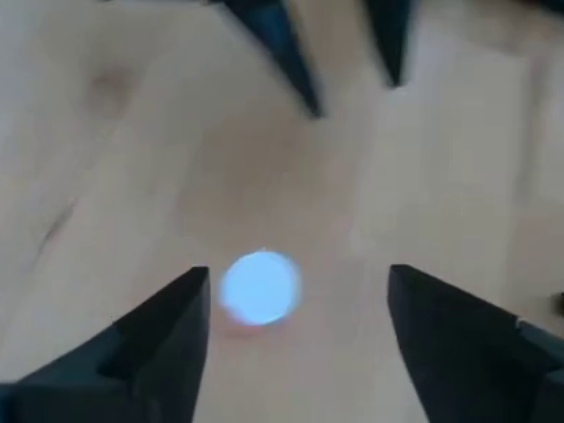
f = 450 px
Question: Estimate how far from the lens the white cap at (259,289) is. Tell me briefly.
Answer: That's 15.8 cm.

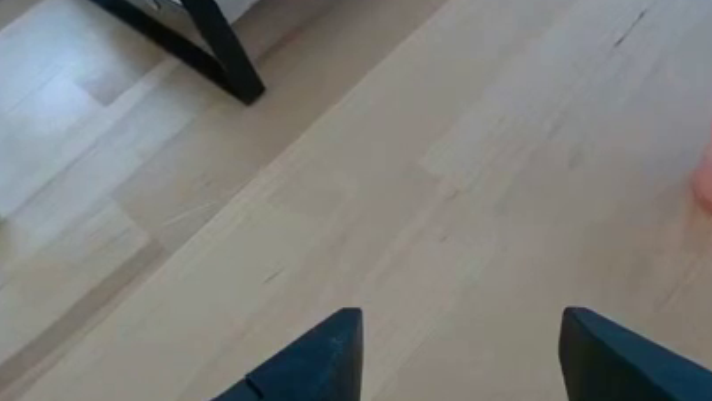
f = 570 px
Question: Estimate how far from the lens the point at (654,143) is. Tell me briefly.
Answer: That's 19.2 cm.

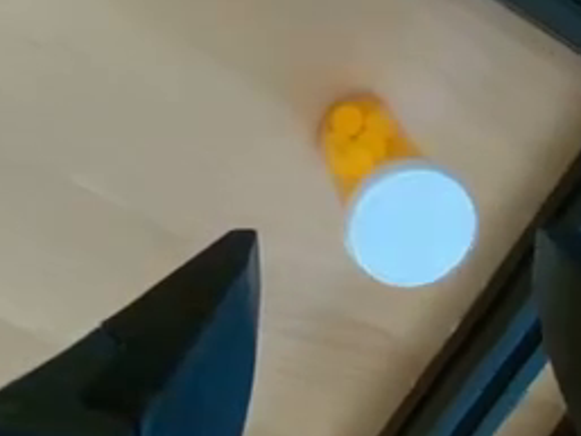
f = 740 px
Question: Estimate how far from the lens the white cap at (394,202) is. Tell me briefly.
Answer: That's 14.3 cm.

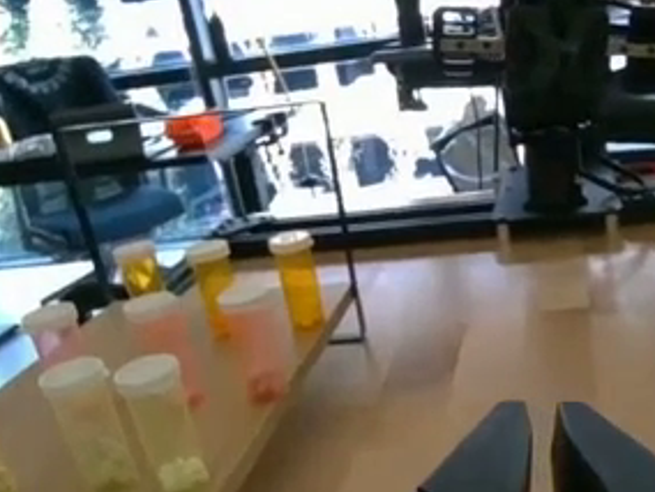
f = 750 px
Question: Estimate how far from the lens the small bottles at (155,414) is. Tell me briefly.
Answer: That's 35.7 cm.

